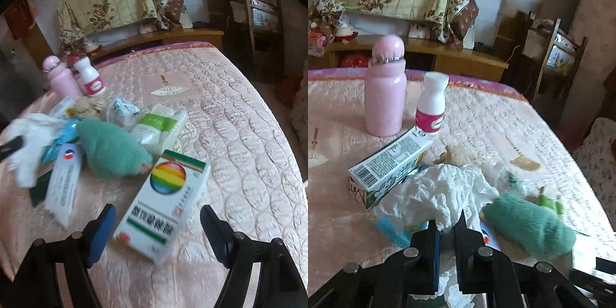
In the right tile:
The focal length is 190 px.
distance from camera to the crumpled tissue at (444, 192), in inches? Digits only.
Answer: 4.6
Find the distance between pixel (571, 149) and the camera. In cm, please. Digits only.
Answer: 119.2
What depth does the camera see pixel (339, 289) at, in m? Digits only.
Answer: 0.045
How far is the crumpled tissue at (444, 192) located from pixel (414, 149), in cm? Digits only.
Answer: 13.0
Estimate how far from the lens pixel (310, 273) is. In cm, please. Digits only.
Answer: 12.4
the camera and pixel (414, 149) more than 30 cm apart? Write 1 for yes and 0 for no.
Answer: 0
